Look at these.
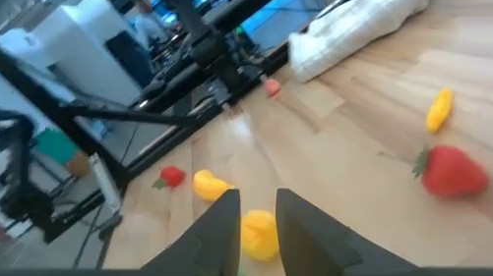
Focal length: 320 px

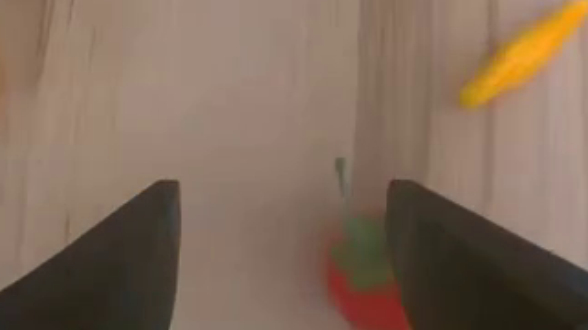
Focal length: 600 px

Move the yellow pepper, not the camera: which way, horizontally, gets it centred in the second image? Left.
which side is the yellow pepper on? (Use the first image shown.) Right.
